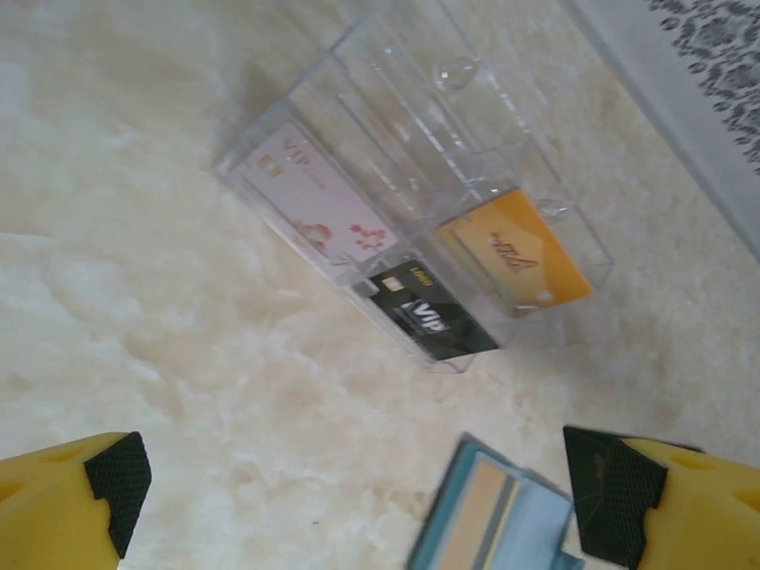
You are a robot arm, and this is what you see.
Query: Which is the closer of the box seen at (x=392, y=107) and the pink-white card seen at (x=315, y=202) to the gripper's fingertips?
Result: the pink-white card
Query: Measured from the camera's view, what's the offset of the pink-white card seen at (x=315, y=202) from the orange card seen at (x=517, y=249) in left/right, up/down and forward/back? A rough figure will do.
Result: 11 cm to the left, then 2 cm up, then 1 cm back
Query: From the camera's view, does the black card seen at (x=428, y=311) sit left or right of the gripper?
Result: right
